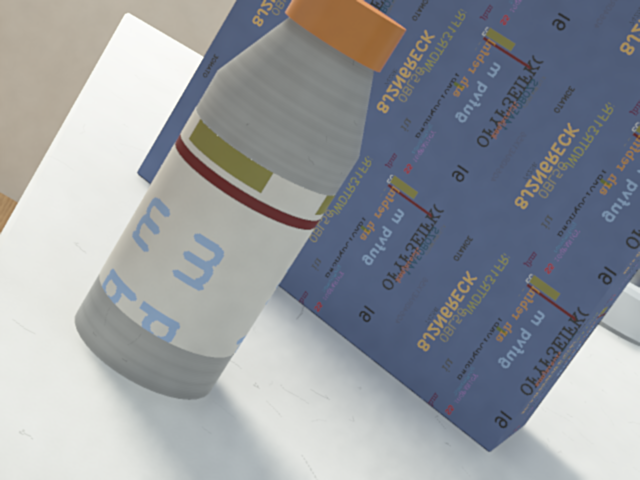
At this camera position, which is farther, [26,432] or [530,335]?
[530,335]

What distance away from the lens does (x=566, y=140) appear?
15.18 inches

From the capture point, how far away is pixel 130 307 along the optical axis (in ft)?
0.936

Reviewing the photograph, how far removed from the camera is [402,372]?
0.411 meters

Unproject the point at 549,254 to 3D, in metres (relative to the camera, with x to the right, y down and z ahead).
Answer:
(0.084, 0.005, 0.389)

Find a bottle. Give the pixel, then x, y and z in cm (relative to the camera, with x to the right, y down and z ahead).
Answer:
(237, 198), at (-2.1, -1.1, 27.4)

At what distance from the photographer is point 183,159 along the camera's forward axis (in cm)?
28.1

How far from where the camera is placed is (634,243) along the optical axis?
37.7cm

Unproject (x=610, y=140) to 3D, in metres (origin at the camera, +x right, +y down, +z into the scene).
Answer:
(0.104, -0.035, 0.380)

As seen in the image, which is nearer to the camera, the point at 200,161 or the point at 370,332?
the point at 200,161

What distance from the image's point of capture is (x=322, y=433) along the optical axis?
329 millimetres

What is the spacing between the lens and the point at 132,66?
651mm

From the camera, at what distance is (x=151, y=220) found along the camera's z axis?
0.933ft

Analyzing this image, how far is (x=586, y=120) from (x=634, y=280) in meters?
0.435

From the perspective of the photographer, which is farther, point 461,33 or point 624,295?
point 624,295

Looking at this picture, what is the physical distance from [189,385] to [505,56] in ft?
0.593

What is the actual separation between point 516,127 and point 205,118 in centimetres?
15.4

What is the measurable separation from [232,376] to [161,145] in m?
0.155
